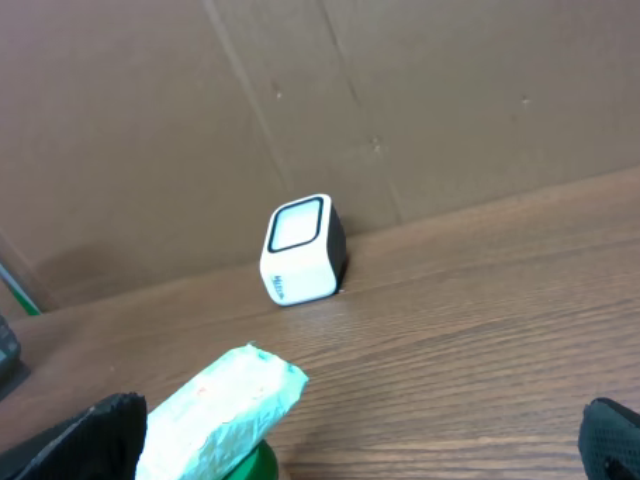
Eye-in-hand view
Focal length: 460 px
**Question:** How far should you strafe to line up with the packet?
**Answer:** 3in to the left.

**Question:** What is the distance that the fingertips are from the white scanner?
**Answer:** 17in.

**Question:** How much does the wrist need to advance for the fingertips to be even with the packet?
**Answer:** 4in.

